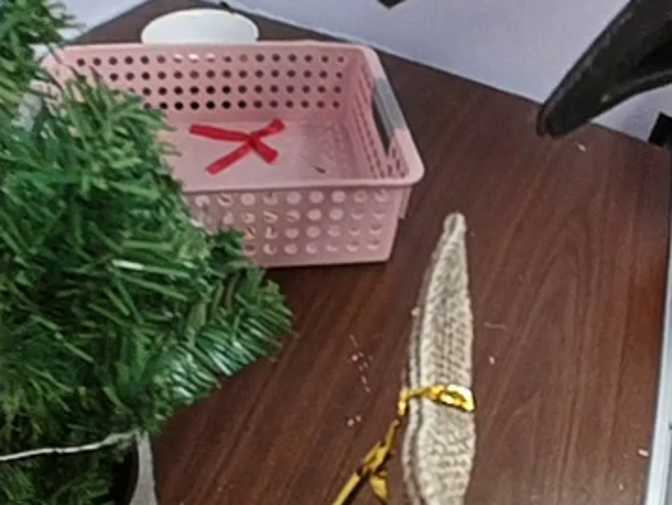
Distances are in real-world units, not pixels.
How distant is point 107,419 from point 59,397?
0.019 meters

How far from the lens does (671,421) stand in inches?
15.00

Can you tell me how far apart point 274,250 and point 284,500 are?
175mm

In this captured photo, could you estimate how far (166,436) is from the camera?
0.353m

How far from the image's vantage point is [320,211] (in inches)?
16.65

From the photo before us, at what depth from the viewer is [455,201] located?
1.762ft

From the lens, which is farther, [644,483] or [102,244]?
[644,483]

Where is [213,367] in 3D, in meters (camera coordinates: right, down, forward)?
(-0.047, 0.043, 0.235)

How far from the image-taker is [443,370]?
0.118 m

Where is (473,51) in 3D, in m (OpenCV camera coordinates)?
(0.163, -0.243, 0.724)

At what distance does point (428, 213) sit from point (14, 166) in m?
0.402

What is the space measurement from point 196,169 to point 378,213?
0.185 m

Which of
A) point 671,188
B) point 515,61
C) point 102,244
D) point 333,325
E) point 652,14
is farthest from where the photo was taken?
point 515,61

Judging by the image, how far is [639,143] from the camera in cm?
64.2

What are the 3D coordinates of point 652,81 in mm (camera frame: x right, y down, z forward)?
(88, -48, 156)

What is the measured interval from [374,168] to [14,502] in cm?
39.7

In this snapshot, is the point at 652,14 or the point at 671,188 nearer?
the point at 652,14

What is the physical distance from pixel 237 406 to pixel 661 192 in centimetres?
46.5

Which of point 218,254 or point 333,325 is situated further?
point 333,325

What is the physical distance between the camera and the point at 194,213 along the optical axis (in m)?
0.405

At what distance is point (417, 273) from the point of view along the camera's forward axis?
1.535ft

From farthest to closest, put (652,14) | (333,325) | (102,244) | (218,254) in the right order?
(333,325) > (218,254) > (102,244) > (652,14)

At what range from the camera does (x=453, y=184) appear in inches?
21.80
